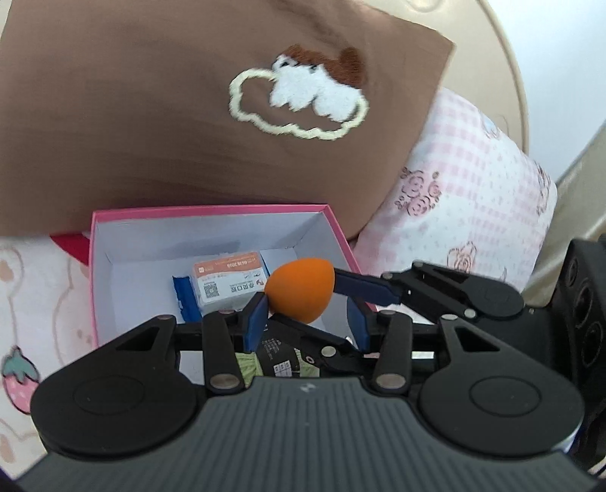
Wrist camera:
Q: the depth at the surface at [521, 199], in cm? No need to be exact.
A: roughly 48 cm
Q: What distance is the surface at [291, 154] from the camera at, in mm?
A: roughly 307 mm
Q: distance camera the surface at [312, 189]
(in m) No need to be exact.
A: roughly 0.35 m
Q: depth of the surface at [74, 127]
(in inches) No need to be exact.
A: roughly 8 in
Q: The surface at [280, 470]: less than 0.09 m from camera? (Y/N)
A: Y
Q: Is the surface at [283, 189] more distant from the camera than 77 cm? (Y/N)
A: N
